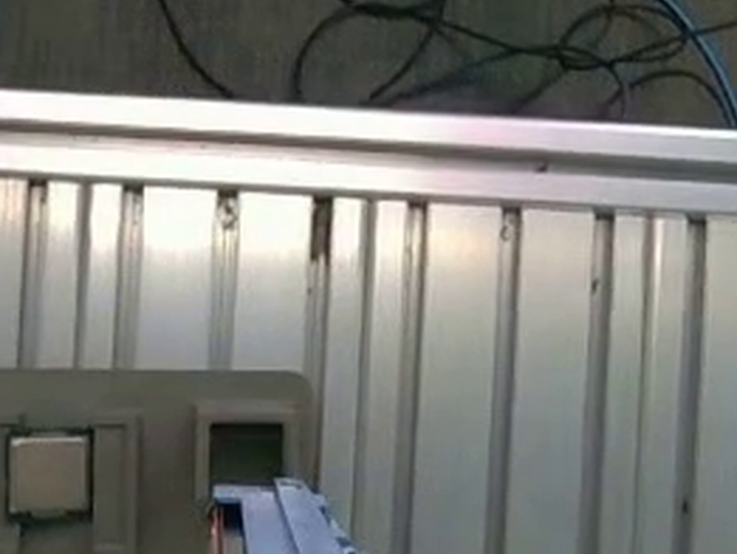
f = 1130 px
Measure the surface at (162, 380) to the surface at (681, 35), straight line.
43.4 inches
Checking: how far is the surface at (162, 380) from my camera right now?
17.9 inches
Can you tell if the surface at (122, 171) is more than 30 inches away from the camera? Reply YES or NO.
NO
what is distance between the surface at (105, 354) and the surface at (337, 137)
5.3 inches
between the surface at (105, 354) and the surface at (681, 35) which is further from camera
the surface at (681, 35)
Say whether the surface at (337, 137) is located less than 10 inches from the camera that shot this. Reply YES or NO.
NO
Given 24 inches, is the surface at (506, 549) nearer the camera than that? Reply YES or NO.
YES
